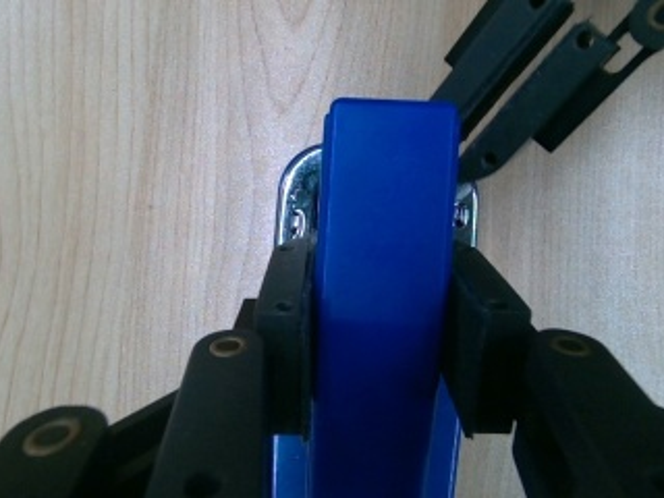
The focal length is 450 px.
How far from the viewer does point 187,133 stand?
142 mm

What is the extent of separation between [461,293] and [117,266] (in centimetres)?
11.2

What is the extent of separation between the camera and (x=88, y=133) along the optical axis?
0.470 ft

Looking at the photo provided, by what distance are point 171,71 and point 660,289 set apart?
0.163 m

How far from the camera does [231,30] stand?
143 mm

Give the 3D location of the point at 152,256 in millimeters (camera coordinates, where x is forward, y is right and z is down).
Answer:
(140, -56, 2)

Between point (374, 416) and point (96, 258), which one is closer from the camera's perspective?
point (374, 416)

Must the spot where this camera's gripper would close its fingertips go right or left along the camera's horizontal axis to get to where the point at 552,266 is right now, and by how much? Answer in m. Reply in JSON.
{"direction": "right", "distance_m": 0.058}

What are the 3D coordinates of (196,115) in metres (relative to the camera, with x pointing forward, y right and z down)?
(0.142, -0.043, -0.042)

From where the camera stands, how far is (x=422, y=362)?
73 millimetres

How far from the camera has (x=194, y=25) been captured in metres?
0.144

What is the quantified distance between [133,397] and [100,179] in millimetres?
69

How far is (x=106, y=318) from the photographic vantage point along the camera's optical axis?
0.139m

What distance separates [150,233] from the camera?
14.0 cm

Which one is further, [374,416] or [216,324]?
[216,324]

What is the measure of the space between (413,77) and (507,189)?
0.045m

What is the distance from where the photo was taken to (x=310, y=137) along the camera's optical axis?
14.0 cm

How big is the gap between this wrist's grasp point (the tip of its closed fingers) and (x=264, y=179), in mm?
48

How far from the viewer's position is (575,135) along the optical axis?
13.6 cm

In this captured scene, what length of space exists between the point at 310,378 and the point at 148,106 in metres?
0.110

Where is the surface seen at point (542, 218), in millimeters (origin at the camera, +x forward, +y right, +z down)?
(135, 63, -9)

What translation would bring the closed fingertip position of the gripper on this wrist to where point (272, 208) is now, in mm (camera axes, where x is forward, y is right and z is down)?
(25, -26, -20)

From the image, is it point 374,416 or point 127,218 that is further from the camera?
point 127,218

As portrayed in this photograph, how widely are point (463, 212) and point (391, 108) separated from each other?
4.4 cm

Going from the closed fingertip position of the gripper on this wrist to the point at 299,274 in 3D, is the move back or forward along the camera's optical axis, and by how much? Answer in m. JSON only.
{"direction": "back", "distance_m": 0.035}
